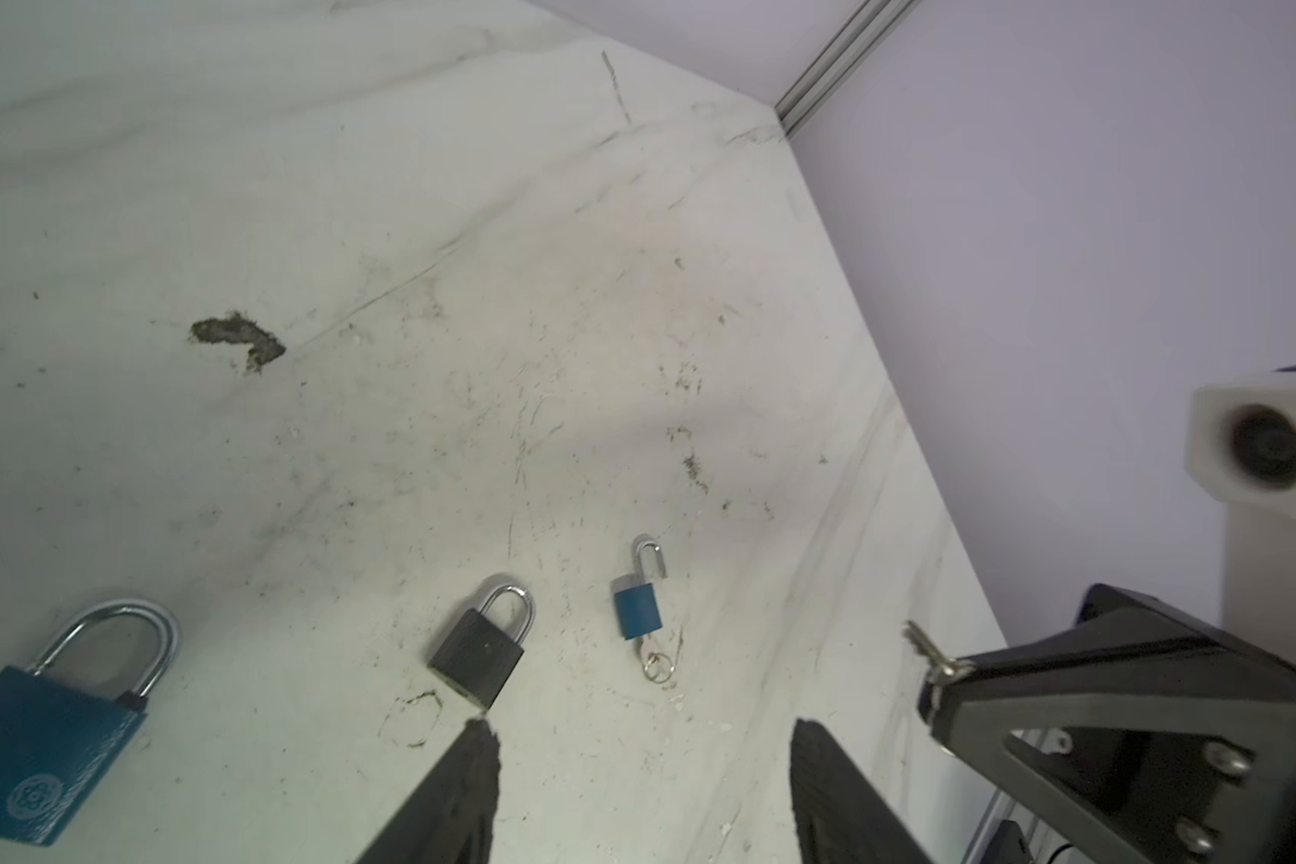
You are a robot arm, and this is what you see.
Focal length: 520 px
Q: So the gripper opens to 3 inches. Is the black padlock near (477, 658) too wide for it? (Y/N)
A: N
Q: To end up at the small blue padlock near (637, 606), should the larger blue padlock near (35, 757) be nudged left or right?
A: Right
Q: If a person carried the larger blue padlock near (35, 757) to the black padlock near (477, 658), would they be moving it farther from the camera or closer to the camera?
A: Farther
